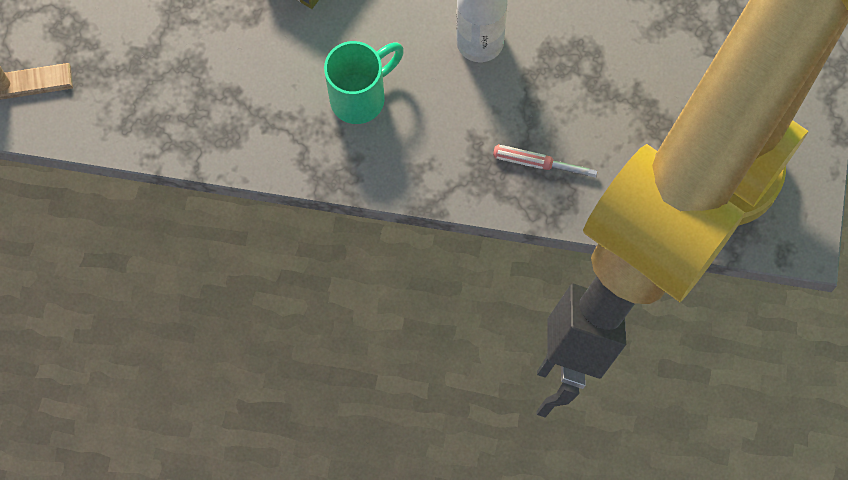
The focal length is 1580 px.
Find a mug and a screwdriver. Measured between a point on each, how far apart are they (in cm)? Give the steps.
Mug: at (357, 75), depth: about 187.3 cm
Screwdriver: at (538, 160), depth: about 182.4 cm
Offset in the image plane: about 23.5 cm
Depth offset = 187.3 - 182.4 = 4.9 cm
Distance = sqrt(offset in the image plane^2 + depth offset^2) = sqrt(23.5^2 + 4.9^2) = 24.0 cm
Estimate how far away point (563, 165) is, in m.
1.826
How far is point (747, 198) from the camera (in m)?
1.714
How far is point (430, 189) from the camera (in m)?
1.833
